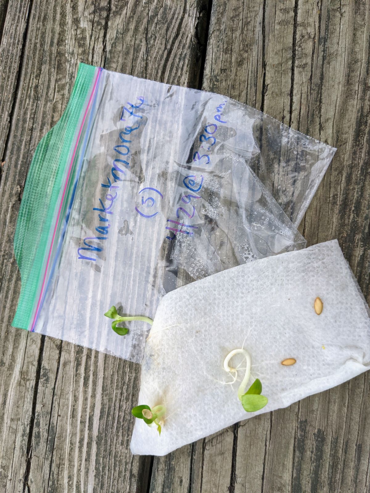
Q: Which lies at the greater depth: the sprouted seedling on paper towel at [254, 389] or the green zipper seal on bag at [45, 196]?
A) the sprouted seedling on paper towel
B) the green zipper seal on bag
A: B
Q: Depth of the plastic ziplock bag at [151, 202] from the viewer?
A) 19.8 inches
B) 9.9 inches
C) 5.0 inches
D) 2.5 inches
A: B
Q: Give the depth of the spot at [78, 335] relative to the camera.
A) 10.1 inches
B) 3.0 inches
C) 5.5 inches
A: A
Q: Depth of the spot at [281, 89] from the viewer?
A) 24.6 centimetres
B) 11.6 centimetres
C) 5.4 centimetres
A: A
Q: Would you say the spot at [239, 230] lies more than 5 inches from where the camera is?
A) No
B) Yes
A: B
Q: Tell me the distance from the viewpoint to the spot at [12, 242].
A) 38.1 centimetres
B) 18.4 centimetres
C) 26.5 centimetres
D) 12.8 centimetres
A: C
